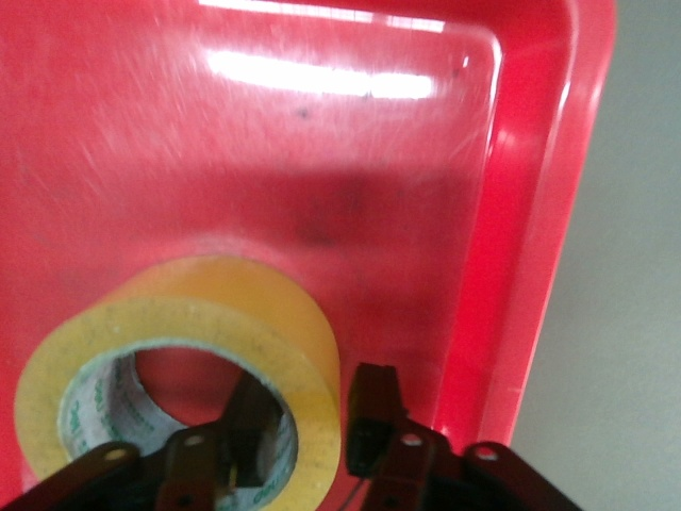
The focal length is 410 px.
**Give the pixel coordinates of the tape.**
(213, 310)

